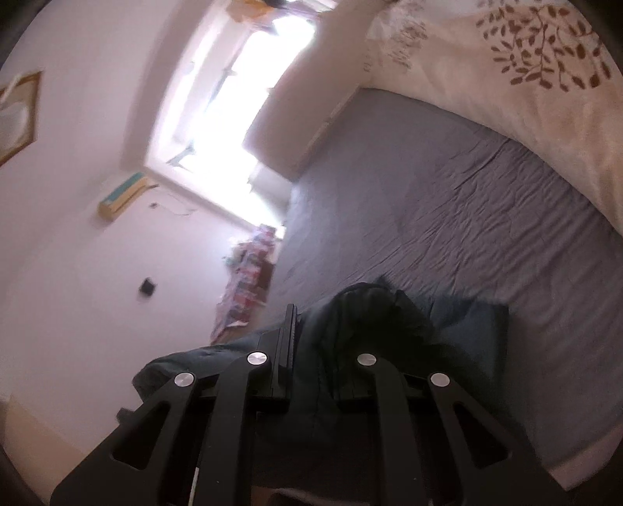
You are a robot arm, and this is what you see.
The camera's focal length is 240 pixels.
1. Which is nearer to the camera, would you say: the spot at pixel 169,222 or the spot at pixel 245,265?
It looks like the spot at pixel 245,265 is nearer.
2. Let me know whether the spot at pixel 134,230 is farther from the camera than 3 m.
Nope
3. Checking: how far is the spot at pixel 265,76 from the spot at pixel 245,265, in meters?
They're about 2.64 m apart.
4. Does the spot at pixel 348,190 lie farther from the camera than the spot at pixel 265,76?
Nope
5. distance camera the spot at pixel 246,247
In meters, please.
It's 2.34 m away.
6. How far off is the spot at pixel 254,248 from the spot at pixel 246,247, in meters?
My estimate is 0.20 m.
